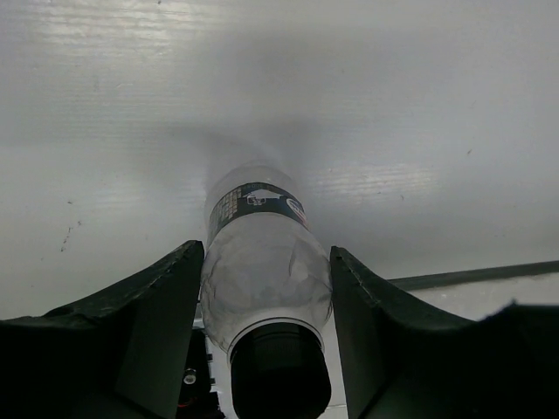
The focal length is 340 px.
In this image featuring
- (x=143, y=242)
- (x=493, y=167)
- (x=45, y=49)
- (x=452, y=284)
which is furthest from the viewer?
(x=452, y=284)

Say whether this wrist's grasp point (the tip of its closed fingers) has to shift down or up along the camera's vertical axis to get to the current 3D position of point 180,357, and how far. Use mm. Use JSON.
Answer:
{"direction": "down", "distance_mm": 32}

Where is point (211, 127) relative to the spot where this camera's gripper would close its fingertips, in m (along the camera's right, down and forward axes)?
(-0.036, -0.070, 0.064)

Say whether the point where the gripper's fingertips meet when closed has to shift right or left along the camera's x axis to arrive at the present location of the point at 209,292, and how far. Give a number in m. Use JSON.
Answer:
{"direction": "left", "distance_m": 0.019}

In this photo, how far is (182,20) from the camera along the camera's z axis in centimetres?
18.6

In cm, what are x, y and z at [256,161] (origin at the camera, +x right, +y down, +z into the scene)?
(-1.5, -3.4, 22.8)

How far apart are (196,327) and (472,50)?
27.7 cm

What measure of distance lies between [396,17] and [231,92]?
10.9cm

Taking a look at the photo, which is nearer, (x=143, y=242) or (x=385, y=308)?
(x=385, y=308)

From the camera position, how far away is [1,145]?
19.7 centimetres

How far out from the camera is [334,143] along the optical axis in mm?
232

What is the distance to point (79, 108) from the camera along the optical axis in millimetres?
196

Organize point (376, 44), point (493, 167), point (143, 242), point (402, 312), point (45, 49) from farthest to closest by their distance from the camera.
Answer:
point (493, 167), point (143, 242), point (376, 44), point (45, 49), point (402, 312)

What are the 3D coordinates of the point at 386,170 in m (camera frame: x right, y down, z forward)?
(0.077, -0.031, 0.247)

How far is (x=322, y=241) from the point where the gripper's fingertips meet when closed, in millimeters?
121

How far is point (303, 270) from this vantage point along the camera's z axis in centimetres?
12.3

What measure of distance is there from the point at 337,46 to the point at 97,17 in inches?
5.28

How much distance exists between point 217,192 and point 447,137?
6.58 inches

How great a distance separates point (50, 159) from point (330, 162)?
0.177 metres

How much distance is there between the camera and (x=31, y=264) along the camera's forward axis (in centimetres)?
23.1

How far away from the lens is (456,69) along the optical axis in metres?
0.224

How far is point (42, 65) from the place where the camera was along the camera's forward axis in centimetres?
18.4

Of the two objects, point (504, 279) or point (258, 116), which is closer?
point (258, 116)

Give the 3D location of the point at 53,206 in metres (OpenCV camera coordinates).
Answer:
(-0.144, -0.004, 0.217)

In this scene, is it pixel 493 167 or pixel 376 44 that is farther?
pixel 493 167

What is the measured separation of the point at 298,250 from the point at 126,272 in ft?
0.552

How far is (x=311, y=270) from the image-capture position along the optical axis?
12.6 centimetres
